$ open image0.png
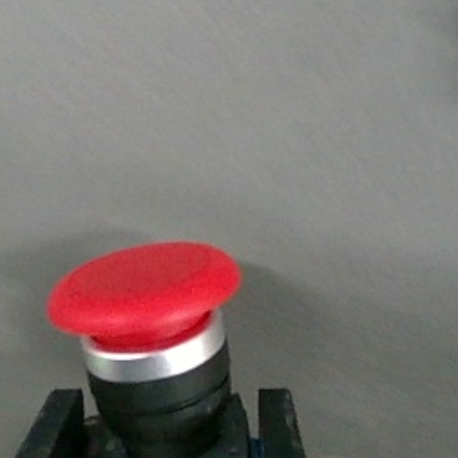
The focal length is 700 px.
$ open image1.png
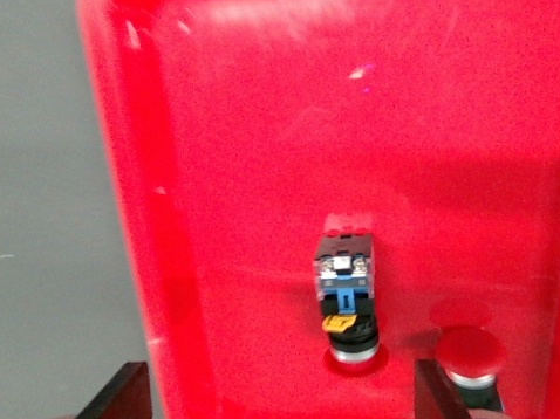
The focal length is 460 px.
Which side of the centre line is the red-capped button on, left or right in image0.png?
left
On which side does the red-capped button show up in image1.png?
right
